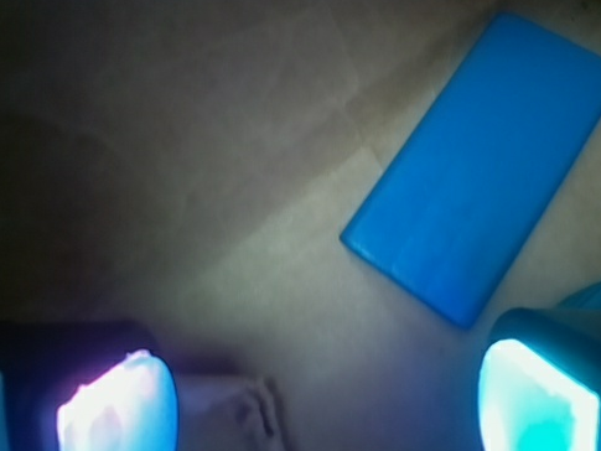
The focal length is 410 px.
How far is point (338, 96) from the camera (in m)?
0.09
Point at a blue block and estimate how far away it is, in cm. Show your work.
Position in the image: (457, 203)
Opposite edges: (422, 121), (548, 202)
Apparent size = √((548 − 422)² + (202 − 121)²) = 150 px
Actual size ≈ 2.9 cm
Depth = focal length × actual size / apparent size = 410 × 2.9 / 150 = 7.9 cm
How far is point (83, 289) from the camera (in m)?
0.09
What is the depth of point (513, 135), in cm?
8.0
